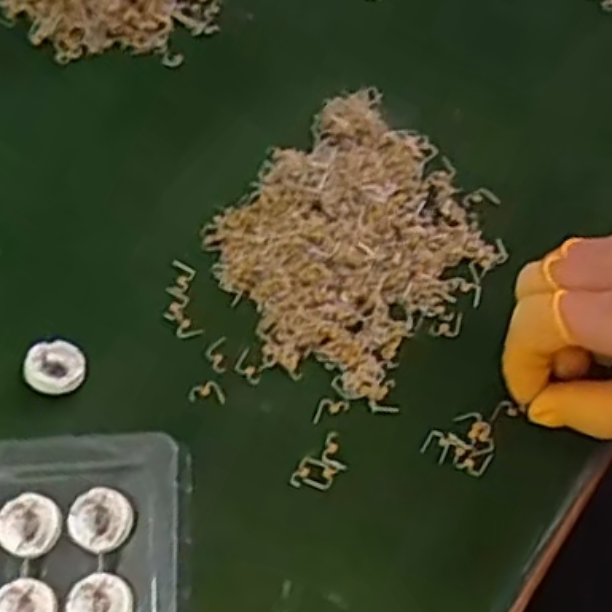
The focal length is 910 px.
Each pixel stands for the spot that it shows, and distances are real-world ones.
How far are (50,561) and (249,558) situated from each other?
7.4 cm

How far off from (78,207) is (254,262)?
0.09 metres

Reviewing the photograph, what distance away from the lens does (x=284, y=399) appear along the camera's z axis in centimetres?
37.0

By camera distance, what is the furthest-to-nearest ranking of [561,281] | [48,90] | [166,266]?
[48,90]
[166,266]
[561,281]

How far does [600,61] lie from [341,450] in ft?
0.73

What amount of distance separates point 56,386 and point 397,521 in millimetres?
146

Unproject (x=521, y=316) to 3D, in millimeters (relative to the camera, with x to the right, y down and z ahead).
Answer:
(80, 4, 335)

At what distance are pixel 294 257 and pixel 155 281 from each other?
0.06 metres

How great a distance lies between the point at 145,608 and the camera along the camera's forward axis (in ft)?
1.09

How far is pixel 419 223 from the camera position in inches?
15.48

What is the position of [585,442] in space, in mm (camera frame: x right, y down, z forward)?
(108, 53, 346)

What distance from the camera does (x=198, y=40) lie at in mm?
442

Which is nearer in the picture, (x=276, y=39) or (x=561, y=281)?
(x=561, y=281)

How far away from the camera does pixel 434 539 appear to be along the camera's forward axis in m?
0.35

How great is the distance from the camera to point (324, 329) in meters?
0.37

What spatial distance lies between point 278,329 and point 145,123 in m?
0.12

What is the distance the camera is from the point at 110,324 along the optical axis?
0.39 metres

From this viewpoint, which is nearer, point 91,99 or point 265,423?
point 265,423

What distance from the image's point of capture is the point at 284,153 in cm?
41.0

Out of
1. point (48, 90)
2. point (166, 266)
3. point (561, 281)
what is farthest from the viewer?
point (48, 90)

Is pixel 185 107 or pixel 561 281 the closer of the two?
pixel 561 281

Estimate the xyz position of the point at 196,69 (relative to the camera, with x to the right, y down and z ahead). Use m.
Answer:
(-0.051, -0.111, 0.437)

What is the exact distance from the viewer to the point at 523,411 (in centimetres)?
35.9
